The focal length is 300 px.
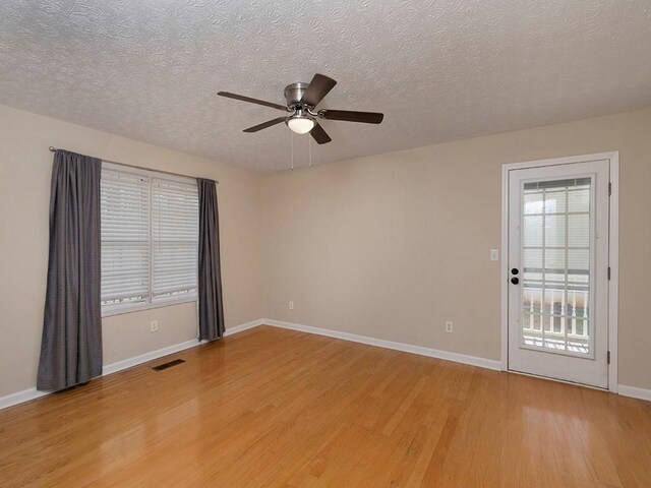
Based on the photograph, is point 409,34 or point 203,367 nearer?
point 409,34

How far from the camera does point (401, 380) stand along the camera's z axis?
305 cm

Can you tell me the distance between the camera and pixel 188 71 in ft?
6.72

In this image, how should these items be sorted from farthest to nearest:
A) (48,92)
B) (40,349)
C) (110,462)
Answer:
(40,349)
(48,92)
(110,462)

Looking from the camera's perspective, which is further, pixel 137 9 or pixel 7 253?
pixel 7 253

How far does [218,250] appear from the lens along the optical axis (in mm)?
4305

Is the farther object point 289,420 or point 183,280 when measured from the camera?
point 183,280

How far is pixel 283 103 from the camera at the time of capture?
250 cm

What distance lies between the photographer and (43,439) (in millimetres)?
2139

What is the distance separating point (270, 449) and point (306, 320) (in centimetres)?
269

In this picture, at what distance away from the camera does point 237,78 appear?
2129mm

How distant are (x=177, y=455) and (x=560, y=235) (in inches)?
148

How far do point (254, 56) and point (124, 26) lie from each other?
0.69m

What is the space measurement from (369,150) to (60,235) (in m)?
3.38

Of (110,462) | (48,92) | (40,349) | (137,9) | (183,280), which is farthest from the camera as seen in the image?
(183,280)

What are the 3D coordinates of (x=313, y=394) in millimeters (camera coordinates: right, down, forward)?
(-107, 1388, 2775)

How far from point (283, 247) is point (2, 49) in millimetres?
3611

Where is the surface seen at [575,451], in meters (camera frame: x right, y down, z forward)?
(1.66, 1.39, 2.01)

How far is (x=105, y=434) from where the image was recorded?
220 centimetres

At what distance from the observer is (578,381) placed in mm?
2922

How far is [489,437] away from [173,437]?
227 cm

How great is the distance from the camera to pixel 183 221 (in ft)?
13.1

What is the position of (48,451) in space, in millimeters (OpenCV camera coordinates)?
(-1846, 1386, 2012)
